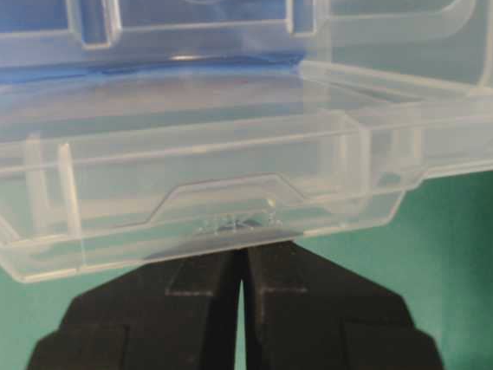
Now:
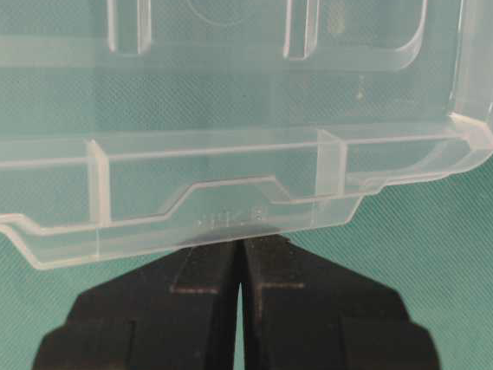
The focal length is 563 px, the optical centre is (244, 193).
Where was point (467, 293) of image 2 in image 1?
out of view
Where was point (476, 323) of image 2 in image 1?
out of view
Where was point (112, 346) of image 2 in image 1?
on the gripper
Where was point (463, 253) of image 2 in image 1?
out of view
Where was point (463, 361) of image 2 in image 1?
out of view
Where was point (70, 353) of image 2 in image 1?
on the gripper
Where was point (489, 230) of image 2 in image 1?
out of view
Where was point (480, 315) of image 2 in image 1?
out of view
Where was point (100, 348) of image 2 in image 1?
on the gripper
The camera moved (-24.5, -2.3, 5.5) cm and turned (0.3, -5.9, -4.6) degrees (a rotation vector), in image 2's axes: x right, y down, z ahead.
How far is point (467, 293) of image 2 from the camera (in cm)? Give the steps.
In image 1: out of view, so can't triangulate
Depth by eye ≈ 23.1 cm
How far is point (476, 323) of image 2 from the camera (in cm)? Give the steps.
In image 1: out of view, so can't triangulate
Depth by eye ≈ 23.5 cm
